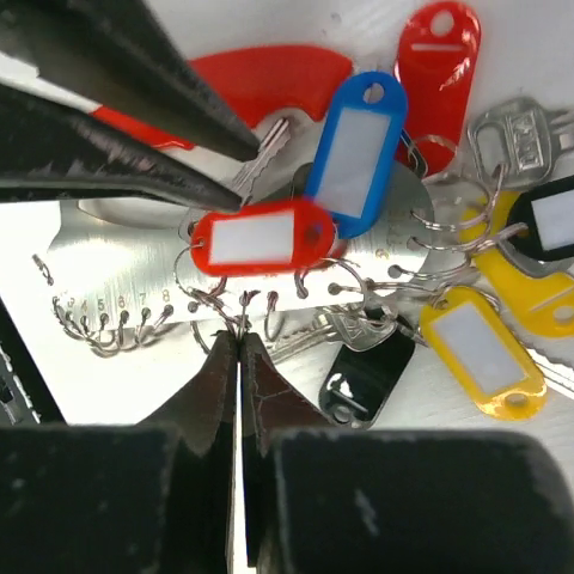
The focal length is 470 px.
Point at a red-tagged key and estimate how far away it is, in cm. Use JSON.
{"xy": [282, 236], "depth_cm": 13.5}
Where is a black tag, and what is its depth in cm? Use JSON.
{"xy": [361, 379], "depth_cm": 16.4}
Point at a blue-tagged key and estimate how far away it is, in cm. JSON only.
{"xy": [367, 113], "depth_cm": 13.3}
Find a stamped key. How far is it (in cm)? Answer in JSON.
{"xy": [524, 134], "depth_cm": 13.2}
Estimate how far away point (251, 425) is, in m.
0.08
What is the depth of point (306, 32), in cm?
14.8
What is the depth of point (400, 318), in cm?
15.6
